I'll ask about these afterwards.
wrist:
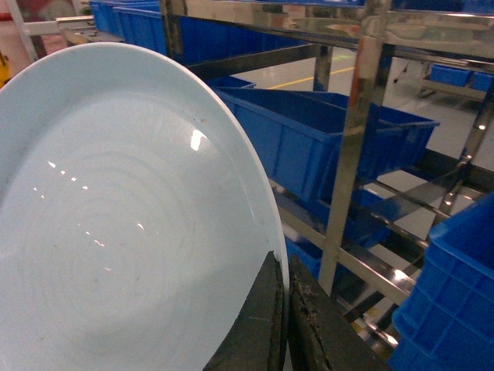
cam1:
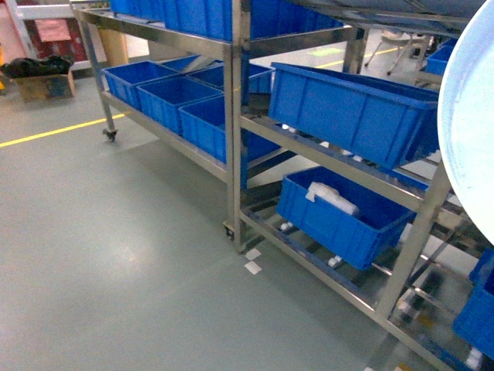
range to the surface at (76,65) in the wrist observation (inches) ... 5.2
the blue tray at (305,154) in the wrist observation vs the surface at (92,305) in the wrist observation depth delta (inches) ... 22.3
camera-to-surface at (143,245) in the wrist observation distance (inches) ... 5.0
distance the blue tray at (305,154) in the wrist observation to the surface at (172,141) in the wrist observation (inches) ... 23.6
